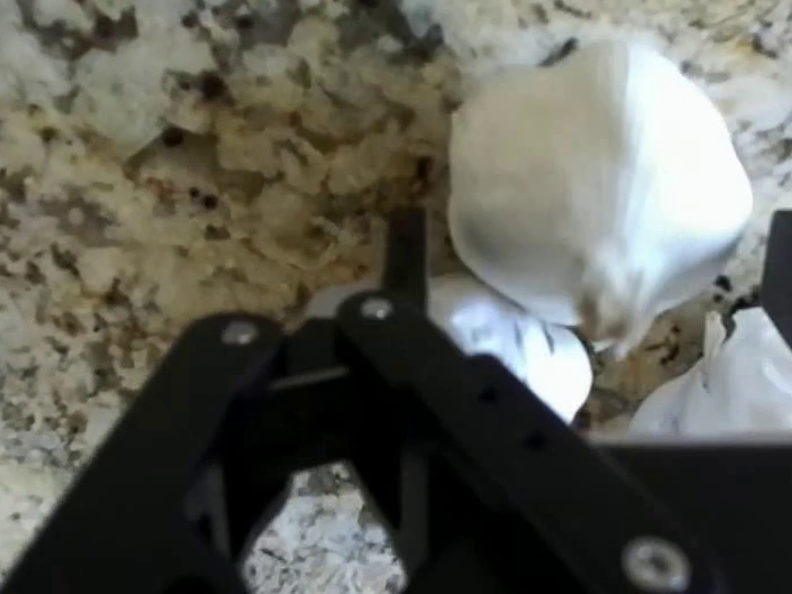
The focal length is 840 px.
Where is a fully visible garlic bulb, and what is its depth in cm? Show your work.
Location: (599, 171)
Opposite edges: (481, 281), (702, 92)
Apparent size = sqrt((702 - 481)^2 + (281 - 92)^2) = 291 px
Physical size: about 5.6 cm
Depth = focal length * physical size / apparent size = 840 * 5.6 / 291 = 16.2 cm
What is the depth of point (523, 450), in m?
0.085
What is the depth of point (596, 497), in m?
0.076
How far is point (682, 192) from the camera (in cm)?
15.0
